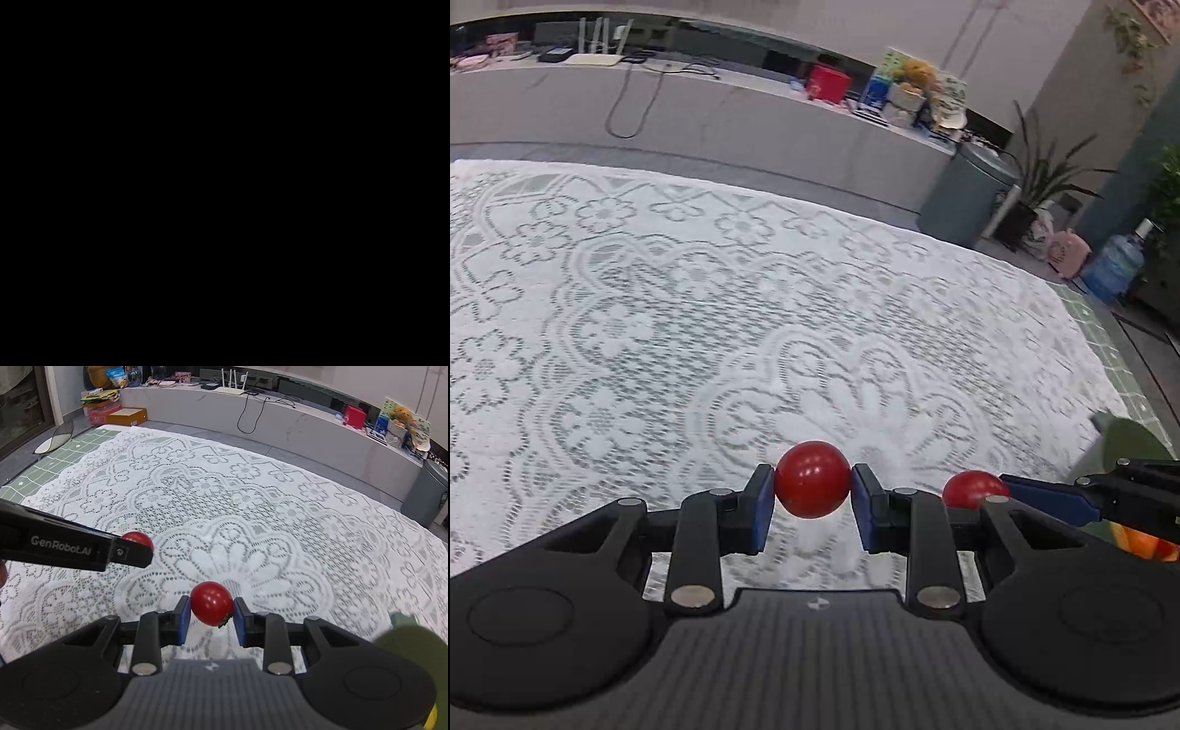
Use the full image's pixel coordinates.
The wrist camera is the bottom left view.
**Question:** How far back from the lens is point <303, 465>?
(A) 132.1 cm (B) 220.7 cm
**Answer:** A

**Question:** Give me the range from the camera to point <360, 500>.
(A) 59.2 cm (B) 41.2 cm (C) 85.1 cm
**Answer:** B

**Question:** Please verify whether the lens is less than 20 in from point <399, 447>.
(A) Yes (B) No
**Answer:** B

